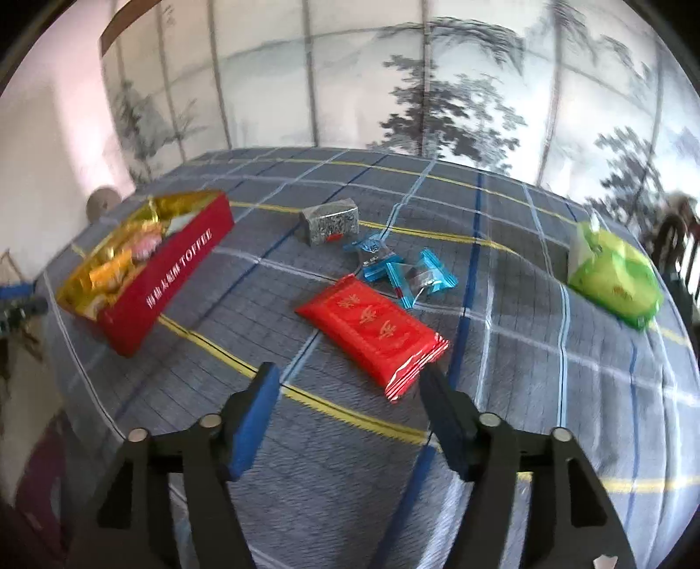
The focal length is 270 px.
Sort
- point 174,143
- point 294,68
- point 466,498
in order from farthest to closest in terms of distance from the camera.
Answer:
point 174,143, point 294,68, point 466,498

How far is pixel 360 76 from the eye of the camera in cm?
80.4

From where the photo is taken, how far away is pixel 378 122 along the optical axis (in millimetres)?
919

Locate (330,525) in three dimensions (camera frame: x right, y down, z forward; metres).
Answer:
(-0.011, 0.130, 0.116)

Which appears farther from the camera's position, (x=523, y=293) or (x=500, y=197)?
(x=500, y=197)

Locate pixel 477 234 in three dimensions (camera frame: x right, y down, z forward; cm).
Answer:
(16.2, -8.0, 31.6)

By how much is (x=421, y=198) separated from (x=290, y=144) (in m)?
1.003

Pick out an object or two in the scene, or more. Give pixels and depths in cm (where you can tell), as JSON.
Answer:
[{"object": "silver pouch", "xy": [330, 219], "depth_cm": 30.5}, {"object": "green bag", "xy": [613, 272]}, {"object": "red tin", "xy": [175, 272], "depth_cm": 26.7}, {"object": "red packet", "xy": [372, 324], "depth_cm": 20.6}]

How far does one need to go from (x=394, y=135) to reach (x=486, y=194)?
2.260 feet

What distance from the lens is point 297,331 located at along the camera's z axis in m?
0.221

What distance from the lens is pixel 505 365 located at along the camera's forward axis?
0.184m

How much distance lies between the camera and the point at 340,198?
0.398 meters

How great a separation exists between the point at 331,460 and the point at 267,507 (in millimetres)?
52

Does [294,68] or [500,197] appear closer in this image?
[500,197]

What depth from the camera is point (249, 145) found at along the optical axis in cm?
116.8

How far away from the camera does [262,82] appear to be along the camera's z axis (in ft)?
3.009

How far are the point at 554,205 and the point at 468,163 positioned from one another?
2.012 feet

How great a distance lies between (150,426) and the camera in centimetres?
15.4
